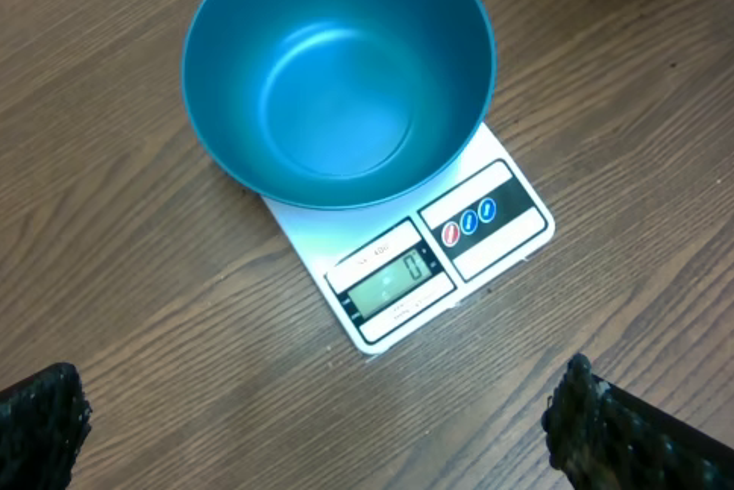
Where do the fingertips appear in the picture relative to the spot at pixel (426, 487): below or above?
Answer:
above
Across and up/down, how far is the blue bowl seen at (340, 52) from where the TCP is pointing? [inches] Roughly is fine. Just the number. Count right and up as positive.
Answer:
[+0, +1]
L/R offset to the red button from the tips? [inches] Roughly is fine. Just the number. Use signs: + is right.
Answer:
+3
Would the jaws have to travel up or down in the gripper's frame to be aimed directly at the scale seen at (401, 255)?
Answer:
down
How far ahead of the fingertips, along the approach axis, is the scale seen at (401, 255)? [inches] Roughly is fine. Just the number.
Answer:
8
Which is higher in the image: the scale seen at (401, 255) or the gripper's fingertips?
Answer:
the scale seen at (401, 255)
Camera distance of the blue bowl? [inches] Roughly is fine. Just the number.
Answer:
13
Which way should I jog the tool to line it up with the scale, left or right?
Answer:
right
